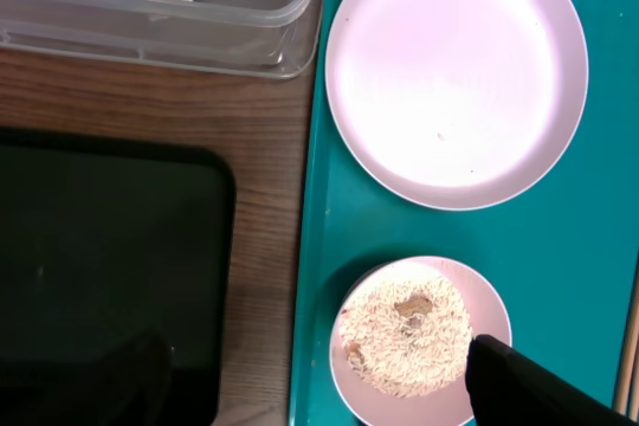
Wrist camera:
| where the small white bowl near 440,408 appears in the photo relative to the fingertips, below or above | below |
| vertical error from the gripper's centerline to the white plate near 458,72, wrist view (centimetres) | up: 4.2 |
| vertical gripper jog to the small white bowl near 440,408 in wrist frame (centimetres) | down: 16.4 |
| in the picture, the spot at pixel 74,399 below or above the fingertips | below |
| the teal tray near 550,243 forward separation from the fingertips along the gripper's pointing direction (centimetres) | 18.6 |
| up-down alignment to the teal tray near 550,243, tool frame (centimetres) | down: 7.8 |
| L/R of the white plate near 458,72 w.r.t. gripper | right |
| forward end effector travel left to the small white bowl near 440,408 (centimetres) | 10.7 |
